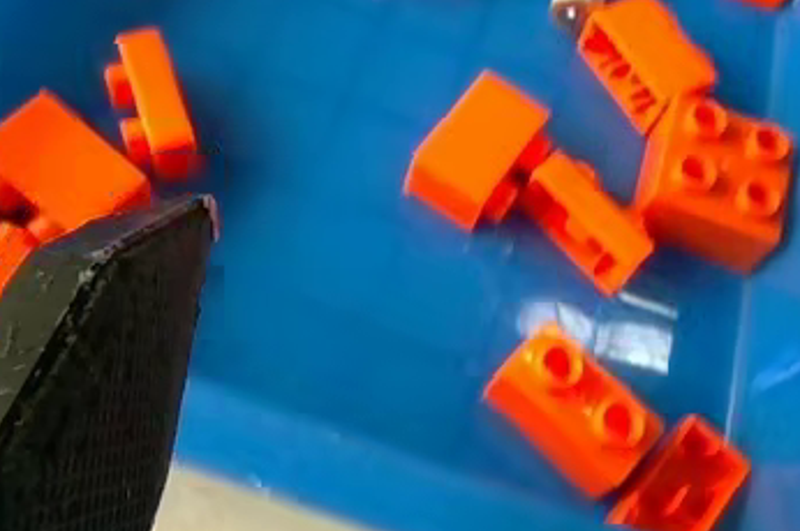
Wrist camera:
Does the orange brick at (563, 398) stretch wider than 3 centimetres? Return a boolean.

false

Check the length of the orange brick at (563, 398). Use cm.

2.9 centimetres

